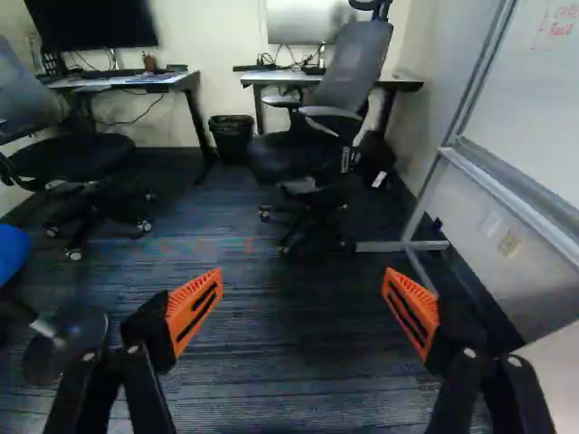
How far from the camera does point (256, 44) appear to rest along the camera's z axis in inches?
64.70

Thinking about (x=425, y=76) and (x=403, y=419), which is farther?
(x=425, y=76)

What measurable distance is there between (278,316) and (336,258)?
47.5cm

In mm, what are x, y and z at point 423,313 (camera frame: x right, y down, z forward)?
(73, 51, 125)

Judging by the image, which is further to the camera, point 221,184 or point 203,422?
point 221,184

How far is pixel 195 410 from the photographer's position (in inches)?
29.47

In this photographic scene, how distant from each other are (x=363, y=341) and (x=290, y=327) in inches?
12.52

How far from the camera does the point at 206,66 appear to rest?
5.642 feet

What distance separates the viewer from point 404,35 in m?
1.69

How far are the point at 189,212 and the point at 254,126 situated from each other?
1.05 m

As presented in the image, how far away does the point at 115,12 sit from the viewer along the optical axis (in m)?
1.37

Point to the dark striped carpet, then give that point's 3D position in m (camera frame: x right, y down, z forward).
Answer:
(280, 361), at (-0.068, 0.548, 0.868)

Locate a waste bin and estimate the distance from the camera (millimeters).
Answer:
(232, 138), 1915 millimeters

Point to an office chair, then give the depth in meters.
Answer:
(347, 68), 0.981 meters

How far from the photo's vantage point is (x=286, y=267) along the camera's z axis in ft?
3.97

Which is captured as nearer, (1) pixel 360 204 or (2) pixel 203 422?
(2) pixel 203 422

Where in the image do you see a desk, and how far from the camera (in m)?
(399, 83), 1.426 m

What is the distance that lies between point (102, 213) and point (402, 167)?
2.21 m

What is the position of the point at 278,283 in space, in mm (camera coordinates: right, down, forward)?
(-103, 304, 1132)

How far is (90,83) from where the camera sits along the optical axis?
4.330 ft

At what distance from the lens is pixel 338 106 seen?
99.3cm
